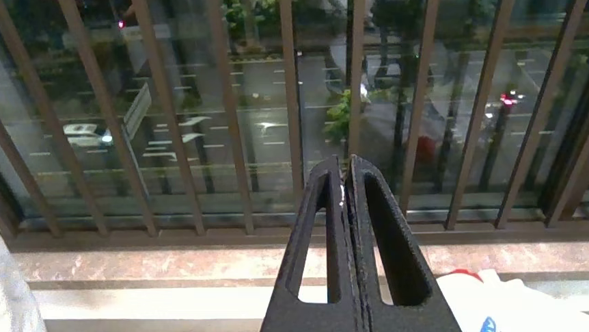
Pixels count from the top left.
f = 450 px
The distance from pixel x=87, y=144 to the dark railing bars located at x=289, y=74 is 49.9 centimetres.
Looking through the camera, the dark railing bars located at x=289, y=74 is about 88.0 centimetres away.
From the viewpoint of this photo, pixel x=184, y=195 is 112.3 centimetres away.
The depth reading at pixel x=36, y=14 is 83.6 centimetres.
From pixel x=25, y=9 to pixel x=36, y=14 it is 1.9 centimetres.
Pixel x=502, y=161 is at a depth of 104.1 centimetres.
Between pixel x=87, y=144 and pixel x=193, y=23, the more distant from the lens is pixel x=87, y=144.
